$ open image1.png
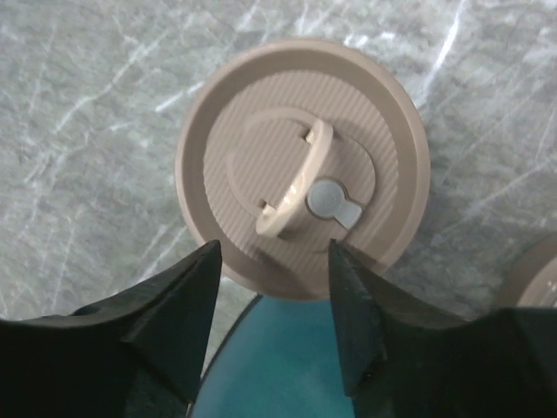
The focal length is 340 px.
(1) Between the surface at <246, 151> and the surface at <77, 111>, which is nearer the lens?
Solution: The surface at <246, 151>
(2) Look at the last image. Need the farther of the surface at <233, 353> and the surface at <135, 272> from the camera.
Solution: The surface at <135, 272>
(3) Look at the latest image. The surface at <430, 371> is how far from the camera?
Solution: 4.9cm
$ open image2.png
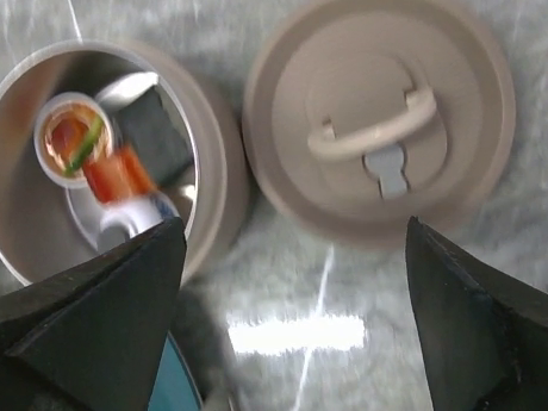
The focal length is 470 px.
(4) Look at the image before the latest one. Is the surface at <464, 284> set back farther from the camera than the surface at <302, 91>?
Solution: Yes
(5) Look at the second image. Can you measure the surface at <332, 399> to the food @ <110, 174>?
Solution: 14.9cm
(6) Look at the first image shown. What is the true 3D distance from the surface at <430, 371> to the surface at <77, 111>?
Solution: 31.1cm
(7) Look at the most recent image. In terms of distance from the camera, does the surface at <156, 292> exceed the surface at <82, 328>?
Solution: Yes
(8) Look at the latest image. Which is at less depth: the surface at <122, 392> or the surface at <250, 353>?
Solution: The surface at <122, 392>
